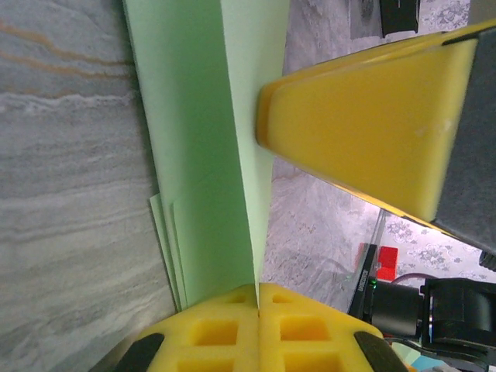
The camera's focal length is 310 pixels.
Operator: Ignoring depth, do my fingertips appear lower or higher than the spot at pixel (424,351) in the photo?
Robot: Higher
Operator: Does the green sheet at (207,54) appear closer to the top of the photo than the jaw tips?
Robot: Yes
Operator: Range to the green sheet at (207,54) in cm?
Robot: 6.7
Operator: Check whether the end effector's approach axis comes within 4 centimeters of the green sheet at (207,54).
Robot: No
